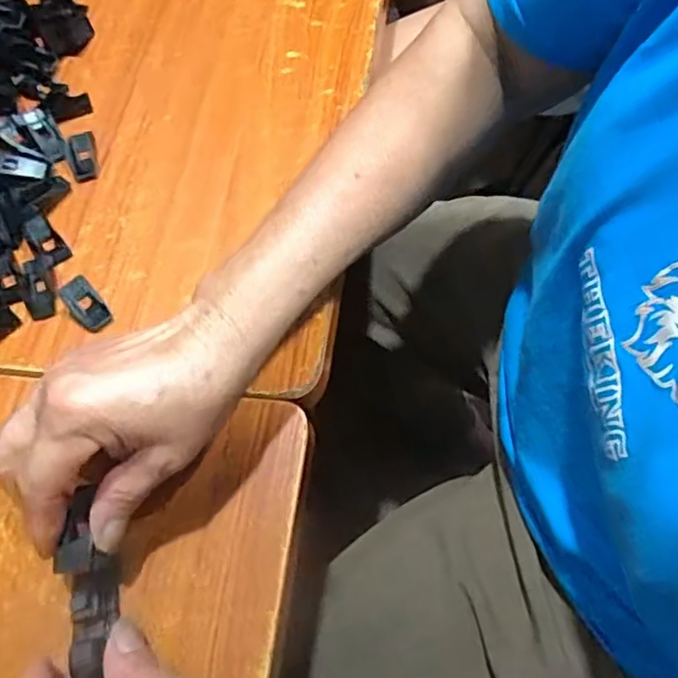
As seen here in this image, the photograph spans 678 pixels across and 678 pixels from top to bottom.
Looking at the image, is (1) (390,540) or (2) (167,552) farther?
(1) (390,540)

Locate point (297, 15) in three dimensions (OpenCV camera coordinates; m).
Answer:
(-0.033, -0.269, 0.503)

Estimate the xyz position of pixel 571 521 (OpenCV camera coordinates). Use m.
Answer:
(0.135, 0.104, 0.352)

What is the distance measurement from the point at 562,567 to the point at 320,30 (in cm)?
43.7

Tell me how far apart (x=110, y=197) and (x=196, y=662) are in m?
0.300

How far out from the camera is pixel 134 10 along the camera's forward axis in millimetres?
518

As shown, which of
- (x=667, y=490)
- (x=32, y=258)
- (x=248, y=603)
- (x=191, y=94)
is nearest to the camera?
(x=667, y=490)

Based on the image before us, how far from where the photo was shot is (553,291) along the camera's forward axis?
1.008 feet

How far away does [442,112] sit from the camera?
31.9 centimetres

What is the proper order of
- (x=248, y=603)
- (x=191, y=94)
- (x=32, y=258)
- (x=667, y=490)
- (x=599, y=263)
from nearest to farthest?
(x=667, y=490)
(x=599, y=263)
(x=248, y=603)
(x=32, y=258)
(x=191, y=94)

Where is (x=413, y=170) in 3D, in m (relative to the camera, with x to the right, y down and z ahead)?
(0.041, -0.092, 0.327)

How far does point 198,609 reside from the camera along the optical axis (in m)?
0.345

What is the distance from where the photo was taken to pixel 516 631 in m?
0.400

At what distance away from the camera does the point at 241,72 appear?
482 mm

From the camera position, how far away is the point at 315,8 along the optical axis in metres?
0.503

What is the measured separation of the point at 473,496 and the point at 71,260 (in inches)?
13.20

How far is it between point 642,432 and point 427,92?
0.653ft

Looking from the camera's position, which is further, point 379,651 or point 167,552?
point 379,651

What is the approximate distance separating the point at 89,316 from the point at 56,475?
5.69 inches

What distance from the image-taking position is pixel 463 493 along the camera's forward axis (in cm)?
49.7

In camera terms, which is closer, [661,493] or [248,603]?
[661,493]

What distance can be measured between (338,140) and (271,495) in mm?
199

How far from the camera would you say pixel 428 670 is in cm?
42.8
